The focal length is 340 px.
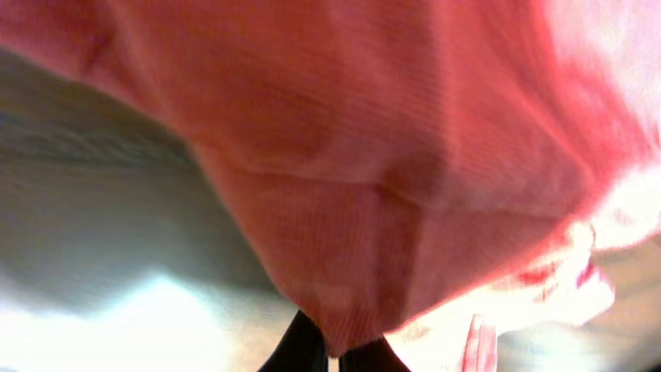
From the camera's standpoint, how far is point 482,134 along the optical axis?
0.297ft

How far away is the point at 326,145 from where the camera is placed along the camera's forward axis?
0.07m

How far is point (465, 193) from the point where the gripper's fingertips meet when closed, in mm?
50

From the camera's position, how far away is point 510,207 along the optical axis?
111 millimetres

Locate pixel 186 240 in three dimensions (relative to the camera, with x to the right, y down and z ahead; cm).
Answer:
(-3.2, 1.1, 7.2)

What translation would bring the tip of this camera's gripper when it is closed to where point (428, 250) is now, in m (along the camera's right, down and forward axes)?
(0.030, -0.014, 0.007)

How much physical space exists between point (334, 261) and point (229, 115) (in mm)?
45

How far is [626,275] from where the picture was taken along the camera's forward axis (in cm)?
18.9

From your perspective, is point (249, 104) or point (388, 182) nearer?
point (249, 104)

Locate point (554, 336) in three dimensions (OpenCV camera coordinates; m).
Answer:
(0.130, 0.088, 0.196)

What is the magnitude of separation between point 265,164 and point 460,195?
0.06 meters

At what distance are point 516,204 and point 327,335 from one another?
78 mm

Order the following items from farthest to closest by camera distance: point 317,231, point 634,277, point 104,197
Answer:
point 634,277 → point 317,231 → point 104,197

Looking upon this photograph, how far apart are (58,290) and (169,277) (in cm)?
2.0

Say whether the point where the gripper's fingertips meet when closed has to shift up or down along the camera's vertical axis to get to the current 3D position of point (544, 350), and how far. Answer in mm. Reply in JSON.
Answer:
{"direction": "down", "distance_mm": 67}

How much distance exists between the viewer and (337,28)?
64 millimetres

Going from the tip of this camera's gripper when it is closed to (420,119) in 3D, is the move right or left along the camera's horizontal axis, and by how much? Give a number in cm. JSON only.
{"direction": "right", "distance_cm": 2.2}

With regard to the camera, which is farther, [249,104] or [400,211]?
[400,211]

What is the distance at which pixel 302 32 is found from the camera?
0.203ft

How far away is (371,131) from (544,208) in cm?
8.3

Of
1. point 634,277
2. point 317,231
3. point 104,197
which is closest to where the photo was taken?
point 104,197

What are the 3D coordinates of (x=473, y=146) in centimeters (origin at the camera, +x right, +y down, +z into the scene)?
(3.8, -1.1, 9.0)

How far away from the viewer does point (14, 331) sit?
68mm

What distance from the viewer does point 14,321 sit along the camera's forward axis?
0.07 metres

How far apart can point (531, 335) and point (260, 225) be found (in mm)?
178

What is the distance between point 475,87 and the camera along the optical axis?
0.08 meters

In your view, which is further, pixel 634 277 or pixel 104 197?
pixel 634 277
